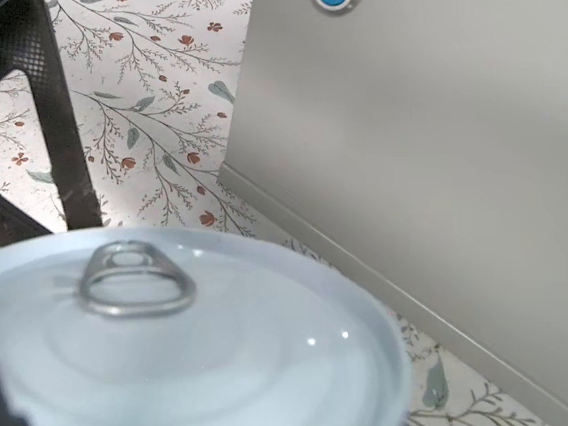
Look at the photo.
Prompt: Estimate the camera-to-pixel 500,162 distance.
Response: 0.237m.

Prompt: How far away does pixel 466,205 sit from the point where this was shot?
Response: 0.260m.

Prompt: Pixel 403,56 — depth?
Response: 0.226m.

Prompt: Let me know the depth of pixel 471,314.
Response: 0.305m.

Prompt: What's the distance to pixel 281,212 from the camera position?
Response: 0.341m.

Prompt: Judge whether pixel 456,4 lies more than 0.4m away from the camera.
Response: No.

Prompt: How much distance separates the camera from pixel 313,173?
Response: 0.301m.

